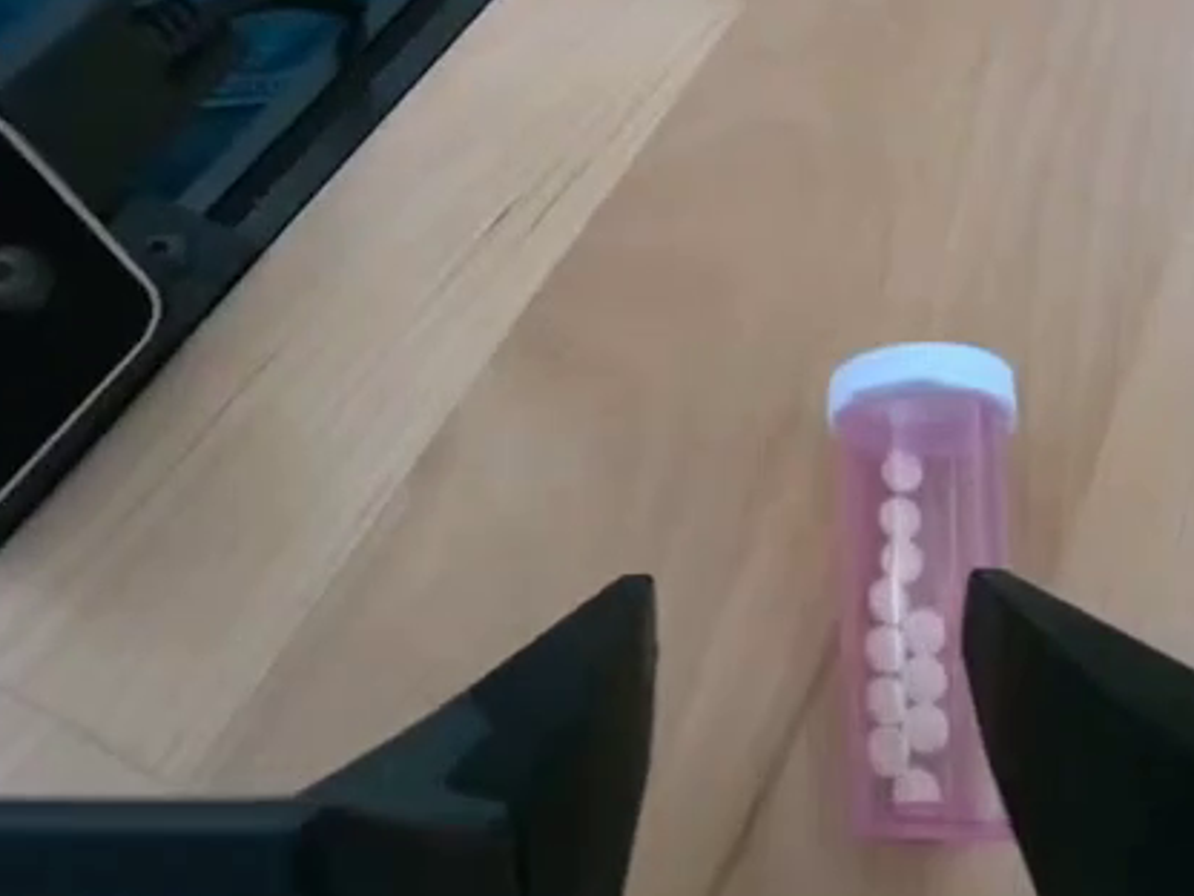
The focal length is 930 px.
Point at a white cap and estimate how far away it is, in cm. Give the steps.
Pixel: (922, 380)
Edge pixels: (830, 381), (1014, 381)
Apparent size = 1014 − 830 = 184 px
Physical size ≈ 2.5 cm
Depth = focal length × physical size ÷ apparent size = 930 × 2.5 ÷ 184 = 12.6 cm
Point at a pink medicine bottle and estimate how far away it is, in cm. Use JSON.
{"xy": [922, 633], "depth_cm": 12.8}
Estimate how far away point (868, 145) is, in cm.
17.3
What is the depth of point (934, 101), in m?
0.178
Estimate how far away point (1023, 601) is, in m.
0.095
